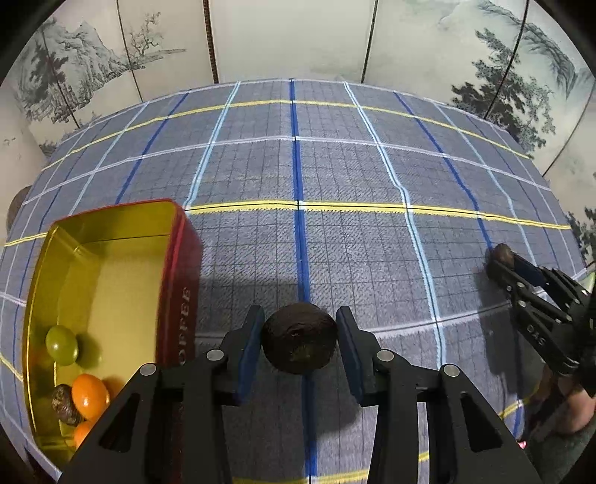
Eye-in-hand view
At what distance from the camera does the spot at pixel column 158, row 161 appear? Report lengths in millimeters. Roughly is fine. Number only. 229
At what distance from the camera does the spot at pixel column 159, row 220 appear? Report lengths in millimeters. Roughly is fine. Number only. 154
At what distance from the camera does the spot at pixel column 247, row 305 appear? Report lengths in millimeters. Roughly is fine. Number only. 155
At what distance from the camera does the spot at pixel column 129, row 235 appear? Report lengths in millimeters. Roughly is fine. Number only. 168
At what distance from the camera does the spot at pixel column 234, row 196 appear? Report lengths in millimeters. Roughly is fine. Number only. 200
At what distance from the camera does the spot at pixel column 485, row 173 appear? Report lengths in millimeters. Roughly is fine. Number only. 250
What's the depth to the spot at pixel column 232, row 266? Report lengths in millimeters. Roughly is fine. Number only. 168
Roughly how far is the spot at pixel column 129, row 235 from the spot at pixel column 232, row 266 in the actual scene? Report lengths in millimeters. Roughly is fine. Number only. 108
